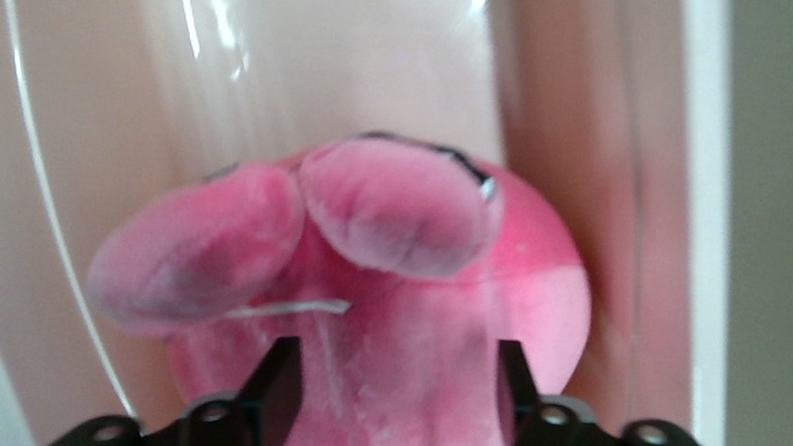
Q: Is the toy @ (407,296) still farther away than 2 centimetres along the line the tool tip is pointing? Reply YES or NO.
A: NO
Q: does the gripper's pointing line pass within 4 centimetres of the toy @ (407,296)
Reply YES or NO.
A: YES
